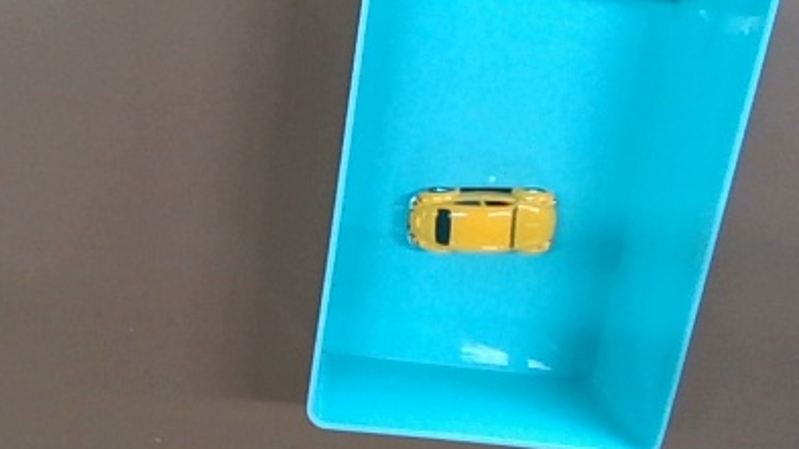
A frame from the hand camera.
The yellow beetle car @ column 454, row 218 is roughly 4.7 cm across.
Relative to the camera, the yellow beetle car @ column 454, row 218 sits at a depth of 54.9 cm.
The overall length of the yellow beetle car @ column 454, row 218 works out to 10.5 cm.
